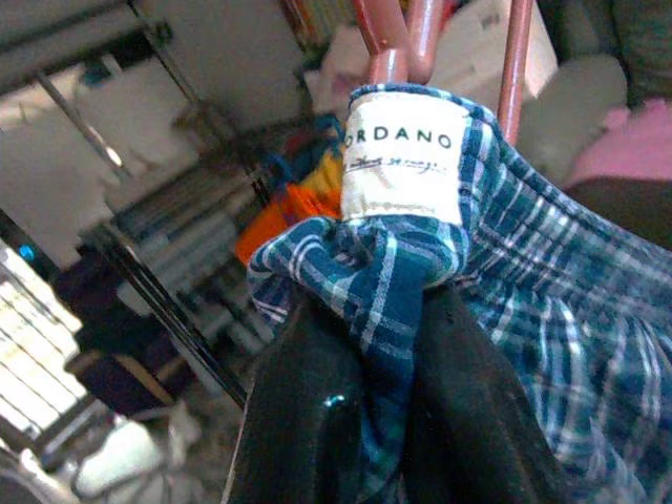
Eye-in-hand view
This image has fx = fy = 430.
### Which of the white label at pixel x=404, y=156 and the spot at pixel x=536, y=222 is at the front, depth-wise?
The white label at pixel x=404, y=156, by the look of it.

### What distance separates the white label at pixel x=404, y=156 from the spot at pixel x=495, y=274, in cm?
About 5.9 centimeters, straight-line.

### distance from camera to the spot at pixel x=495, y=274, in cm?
The camera is 11.9 centimeters from the spot at pixel x=495, y=274.

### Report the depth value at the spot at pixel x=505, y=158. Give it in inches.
4.1 inches from the camera.

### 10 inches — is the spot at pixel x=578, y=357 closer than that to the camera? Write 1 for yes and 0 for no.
1

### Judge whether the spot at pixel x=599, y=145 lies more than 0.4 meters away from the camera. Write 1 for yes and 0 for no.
1

